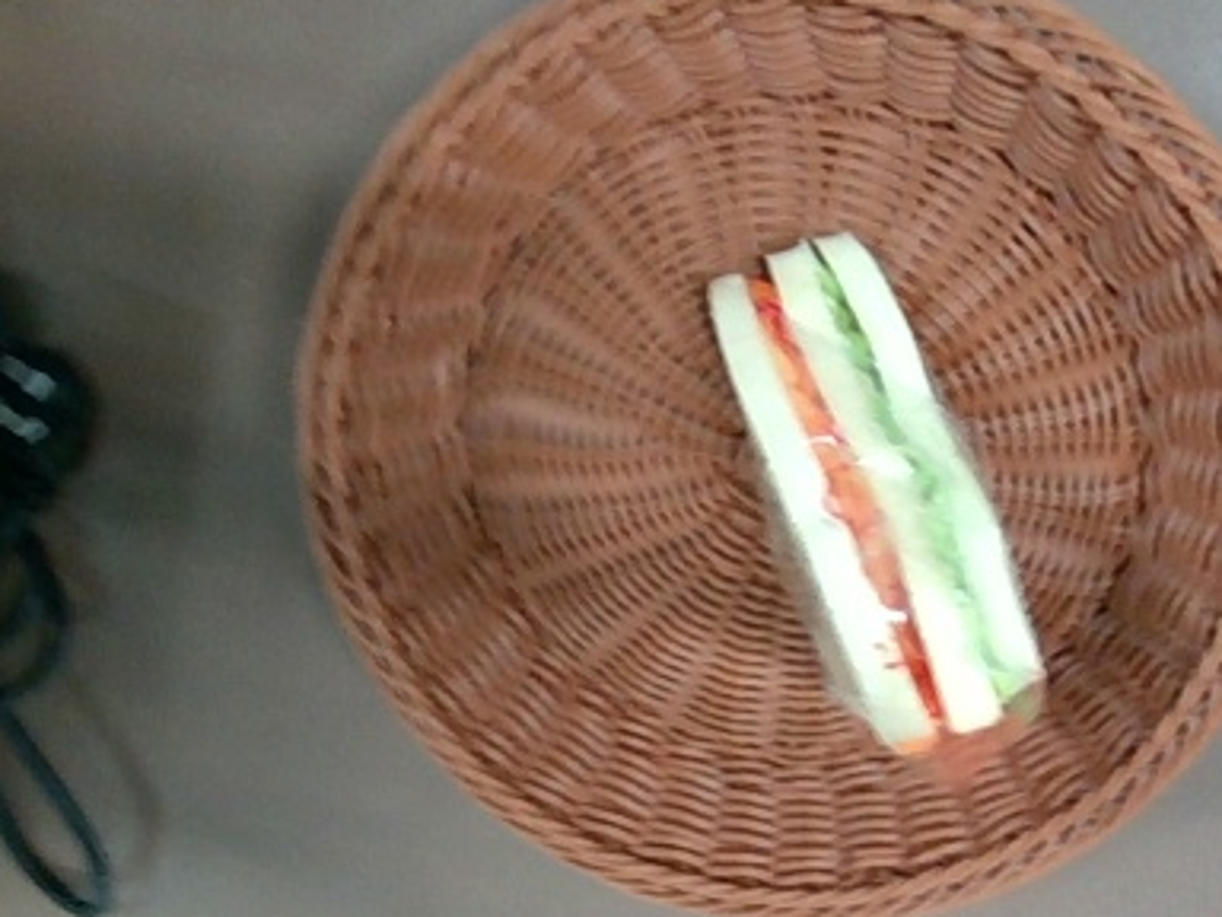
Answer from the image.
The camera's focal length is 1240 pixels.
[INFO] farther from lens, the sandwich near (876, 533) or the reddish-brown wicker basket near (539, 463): the reddish-brown wicker basket
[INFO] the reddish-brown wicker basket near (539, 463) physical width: 29 cm
